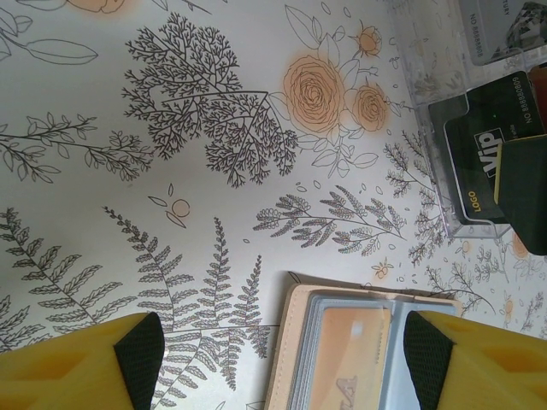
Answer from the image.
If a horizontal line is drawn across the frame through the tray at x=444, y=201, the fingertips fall below it.
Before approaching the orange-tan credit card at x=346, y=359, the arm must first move 1 inch right and 3 inches down.
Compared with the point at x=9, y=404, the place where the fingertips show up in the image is higher.
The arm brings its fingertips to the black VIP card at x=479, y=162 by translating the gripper 5 inches right, 0 inches up and 5 inches forward.
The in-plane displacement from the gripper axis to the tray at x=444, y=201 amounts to 5 inches right and 1 inch down.
